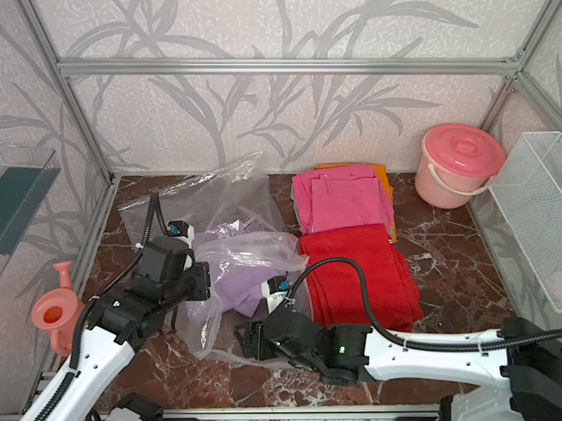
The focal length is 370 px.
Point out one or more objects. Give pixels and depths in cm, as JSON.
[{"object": "orange folded trousers", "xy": [384, 181], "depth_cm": 114.6}, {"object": "pink lidded bucket", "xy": [446, 180], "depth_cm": 102.6}]
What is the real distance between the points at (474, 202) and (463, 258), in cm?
27.4
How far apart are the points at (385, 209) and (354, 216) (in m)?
0.097
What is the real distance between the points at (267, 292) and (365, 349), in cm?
22.2
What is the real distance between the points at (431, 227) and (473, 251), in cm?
12.7
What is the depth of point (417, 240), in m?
1.071
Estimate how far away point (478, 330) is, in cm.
90.2
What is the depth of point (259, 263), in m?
0.748
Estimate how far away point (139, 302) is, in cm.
52.6
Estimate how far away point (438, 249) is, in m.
1.049
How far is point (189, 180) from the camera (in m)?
1.181
